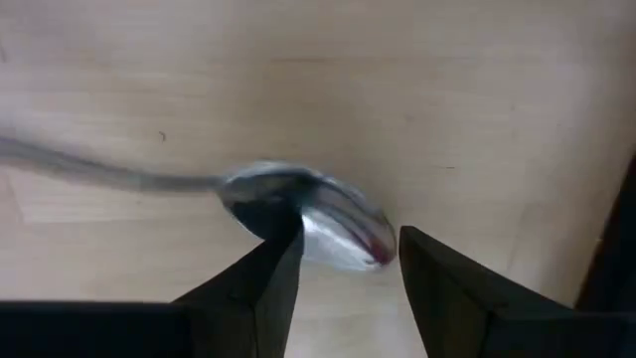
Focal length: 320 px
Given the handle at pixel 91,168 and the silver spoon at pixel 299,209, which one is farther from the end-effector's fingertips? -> The handle
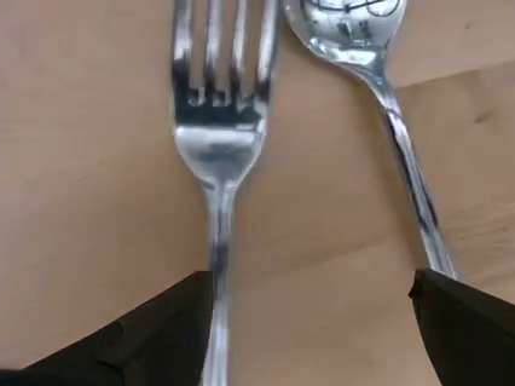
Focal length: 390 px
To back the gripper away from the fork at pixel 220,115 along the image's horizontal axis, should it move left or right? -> Right
